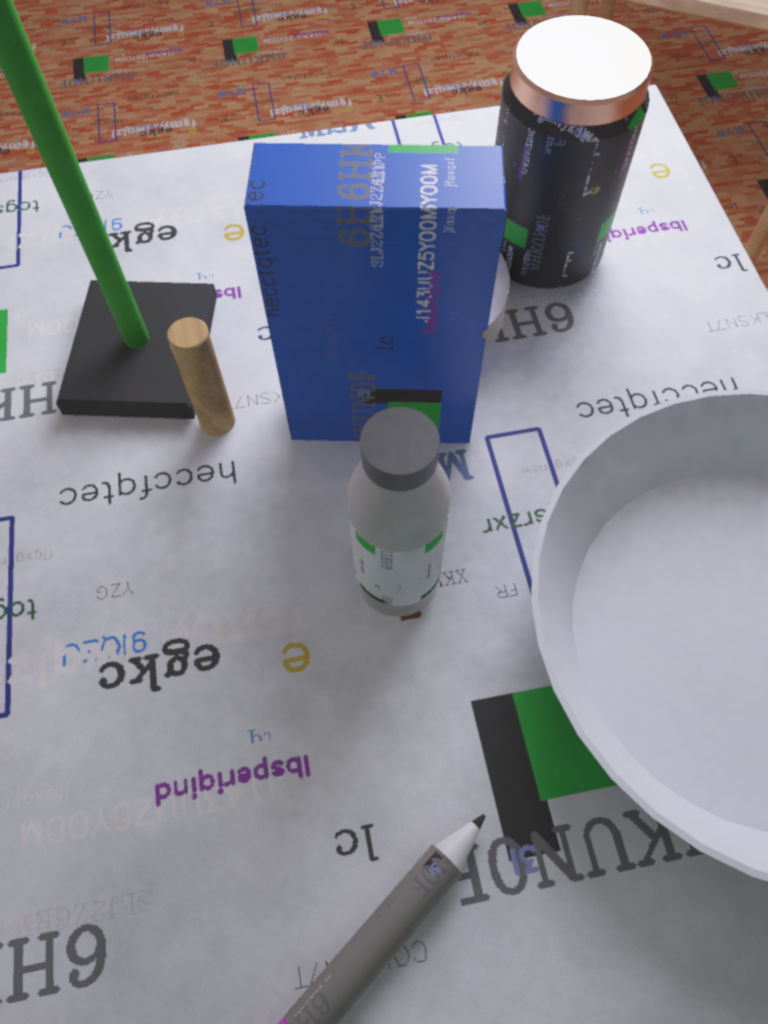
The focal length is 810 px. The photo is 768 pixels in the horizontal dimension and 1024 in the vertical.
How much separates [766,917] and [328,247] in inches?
13.36

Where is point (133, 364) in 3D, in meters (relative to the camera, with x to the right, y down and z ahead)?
(-0.145, -0.086, 0.469)

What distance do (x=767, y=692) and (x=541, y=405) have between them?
194mm

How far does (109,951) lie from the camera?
34.4cm

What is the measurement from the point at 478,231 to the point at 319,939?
0.991 ft

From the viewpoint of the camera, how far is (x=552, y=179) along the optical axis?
0.434 meters

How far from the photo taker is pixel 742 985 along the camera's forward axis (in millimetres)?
336

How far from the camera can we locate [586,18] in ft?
1.397

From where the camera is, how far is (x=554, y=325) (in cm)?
49.9

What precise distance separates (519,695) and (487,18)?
6.128 ft

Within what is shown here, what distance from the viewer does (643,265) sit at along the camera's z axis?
1.709 ft

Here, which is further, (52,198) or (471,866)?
(52,198)

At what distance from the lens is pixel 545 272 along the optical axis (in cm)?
49.3

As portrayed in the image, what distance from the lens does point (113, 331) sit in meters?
0.481

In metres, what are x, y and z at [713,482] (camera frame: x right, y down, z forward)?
(0.180, -0.016, 0.442)

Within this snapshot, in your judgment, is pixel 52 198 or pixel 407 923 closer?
pixel 407 923

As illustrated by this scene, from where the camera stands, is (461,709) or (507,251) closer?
(461,709)

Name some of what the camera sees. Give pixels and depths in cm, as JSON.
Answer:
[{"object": "box", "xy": [376, 278], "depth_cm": 34.5}, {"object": "cylinder", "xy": [201, 375], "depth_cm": 41.3}]
